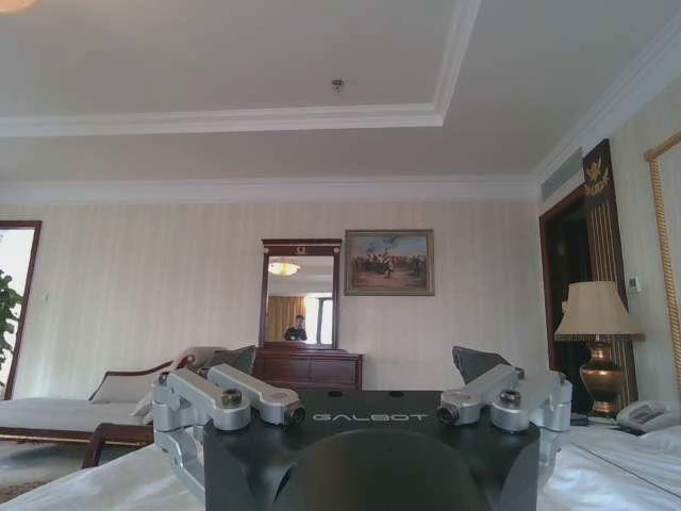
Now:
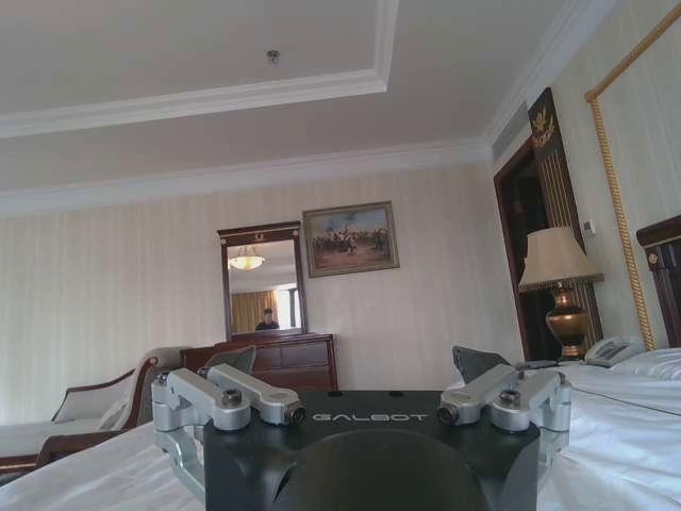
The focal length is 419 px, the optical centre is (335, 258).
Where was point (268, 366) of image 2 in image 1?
[295, 378]
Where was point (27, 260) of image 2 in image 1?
[84, 246]
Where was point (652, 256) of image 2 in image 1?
out of view
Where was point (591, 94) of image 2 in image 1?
[650, 153]
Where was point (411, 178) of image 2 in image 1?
[455, 209]
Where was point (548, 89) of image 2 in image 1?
[606, 141]
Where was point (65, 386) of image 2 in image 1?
[104, 369]
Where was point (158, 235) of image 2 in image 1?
[205, 237]
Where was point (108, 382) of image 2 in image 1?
[144, 371]
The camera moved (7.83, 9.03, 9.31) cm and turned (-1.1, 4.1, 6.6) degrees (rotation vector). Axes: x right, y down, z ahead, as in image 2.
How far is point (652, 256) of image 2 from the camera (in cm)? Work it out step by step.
In image 1: out of view, so can't triangulate
Estimated depth ~ 176.3 cm
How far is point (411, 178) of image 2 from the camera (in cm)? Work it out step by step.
In image 1: (455, 209)
Lens distortion: small
With the camera's turn undone = (455, 209) rotated by (1.1, -4.1, -6.6) degrees = (417, 190)
Shift in y = 190 - 178 = 12 px
Pixels from centre = 190 - 258 = -68 px
Depth = (focal length * move down - pixels from centre * move ahead) / shift = (419 * 9.03 - (-68) * 9.31) / 12 = (3783.57 - (-633.08)) / 12 = 4416.65 / 12 = 368.1 cm
